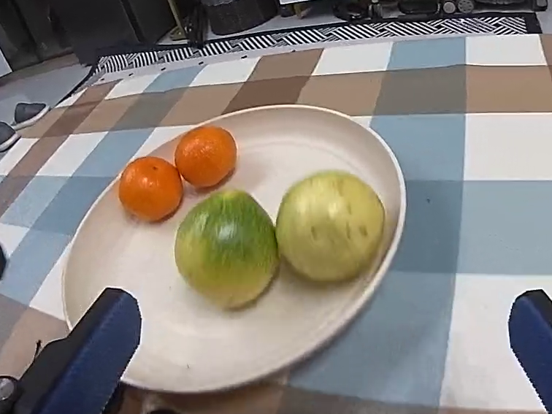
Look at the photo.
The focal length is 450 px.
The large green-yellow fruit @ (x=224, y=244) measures 56 millimetres across.
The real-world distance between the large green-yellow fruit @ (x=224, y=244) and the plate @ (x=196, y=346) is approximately 60 millimetres.
